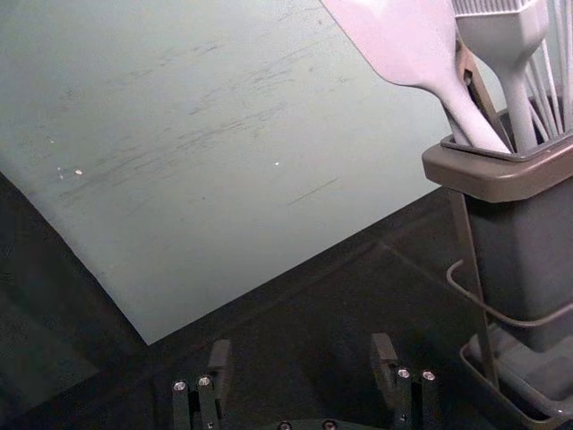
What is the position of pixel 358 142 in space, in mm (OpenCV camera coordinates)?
(149, -142, 748)

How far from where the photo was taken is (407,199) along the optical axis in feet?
2.73

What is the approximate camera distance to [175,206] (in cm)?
66.1

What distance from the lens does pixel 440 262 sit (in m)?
0.35

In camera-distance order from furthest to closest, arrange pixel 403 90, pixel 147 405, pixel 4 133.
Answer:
pixel 403 90 → pixel 4 133 → pixel 147 405

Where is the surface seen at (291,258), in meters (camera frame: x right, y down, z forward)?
(0.007, 0.107, 0.776)

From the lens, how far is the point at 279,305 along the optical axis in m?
0.39

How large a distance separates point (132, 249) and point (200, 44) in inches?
15.26

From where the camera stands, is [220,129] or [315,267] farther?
[220,129]

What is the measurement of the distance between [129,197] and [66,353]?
0.28m

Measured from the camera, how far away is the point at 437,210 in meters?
0.42

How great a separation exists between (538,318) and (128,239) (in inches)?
25.02

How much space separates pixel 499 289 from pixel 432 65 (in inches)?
4.52

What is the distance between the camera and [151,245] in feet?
2.19

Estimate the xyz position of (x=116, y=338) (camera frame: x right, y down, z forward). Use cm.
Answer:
(-31.0, 23.3, 63.4)

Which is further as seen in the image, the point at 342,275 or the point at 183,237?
the point at 183,237

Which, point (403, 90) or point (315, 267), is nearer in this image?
point (315, 267)

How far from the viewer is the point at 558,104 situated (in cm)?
15.5

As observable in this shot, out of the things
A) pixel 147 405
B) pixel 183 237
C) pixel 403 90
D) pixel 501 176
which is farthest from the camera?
pixel 403 90

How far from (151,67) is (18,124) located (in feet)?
0.74

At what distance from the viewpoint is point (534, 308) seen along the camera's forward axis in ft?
0.55

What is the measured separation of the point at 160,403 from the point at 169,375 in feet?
0.10

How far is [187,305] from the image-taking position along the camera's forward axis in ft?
2.38
